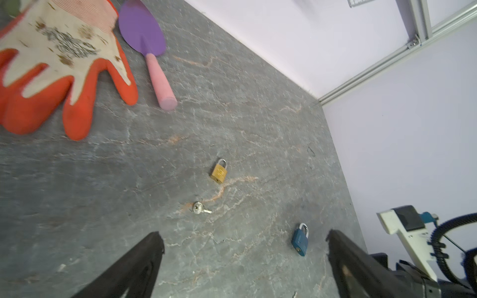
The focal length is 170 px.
Operator: If the blue padlock located at x=300, y=236 tows the brass padlock located at x=219, y=172 behind it, which way is the pair heading in the image, right or left?
Robot: right
Operator: If the photo is trimmed a little at a time from the bottom, which of the brass padlock located at x=219, y=172 or the blue padlock located at x=300, y=236 gets cut off first?
Robot: the blue padlock
Operator: From the camera's view, is it untrue that the brass padlock located at x=219, y=172 is not to the left of the blue padlock located at x=300, y=236?
Robot: yes
